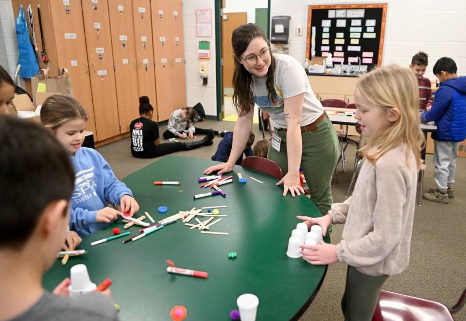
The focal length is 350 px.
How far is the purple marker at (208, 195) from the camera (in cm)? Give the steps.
Opposite edges: (193, 197), (219, 192)
Actual span across the line of sight ≈ 13.2 cm
Span in pixels = sqrt((219 - 193)^2 + (197 - 192)^2) = 26 px
Depth = focal length * actual span / span in pixels = 350 * 13.2 / 26 = 177.7 cm
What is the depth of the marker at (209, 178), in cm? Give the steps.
Opposite edges: (197, 180), (221, 176)
Actual span across the line of sight ≈ 13.1 cm
Span in pixels = sqrt((221 - 197)^2 + (180 - 176)^2) = 24 px
Depth = focal length * actual span / span in pixels = 350 * 13.1 / 24 = 191.0 cm
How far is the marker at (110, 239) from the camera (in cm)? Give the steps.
Opposite edges: (90, 245), (130, 232)
Actual span across the line of sight ≈ 15.8 cm
Span in pixels = sqrt((130 - 90)^2 + (245 - 232)^2) = 42 px
Depth = focal length * actual span / span in pixels = 350 * 15.8 / 42 = 131.7 cm
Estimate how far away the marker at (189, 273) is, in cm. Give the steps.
Opposite edges: (166, 269), (208, 275)
Actual span across the line of sight ≈ 13.6 cm
Span in pixels = sqrt((208 - 166)^2 + (275 - 269)^2) = 42 px
Depth = focal length * actual span / span in pixels = 350 * 13.6 / 42 = 113.3 cm
